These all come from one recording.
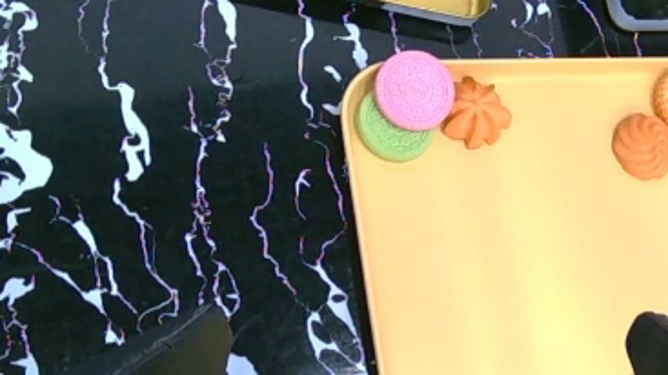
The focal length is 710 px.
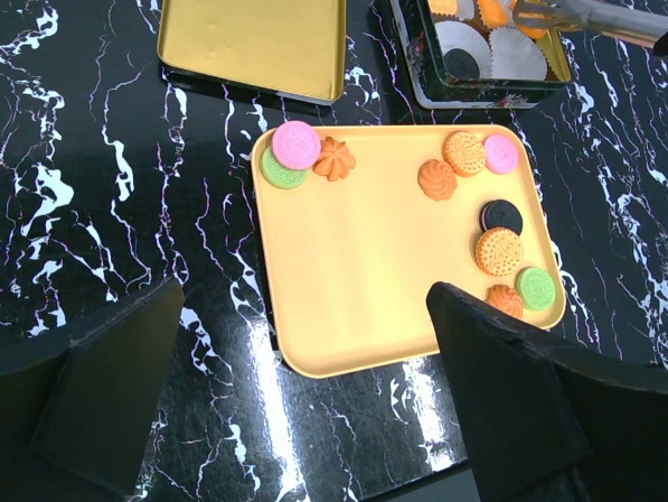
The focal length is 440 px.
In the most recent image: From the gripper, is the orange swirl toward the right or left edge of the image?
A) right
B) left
A
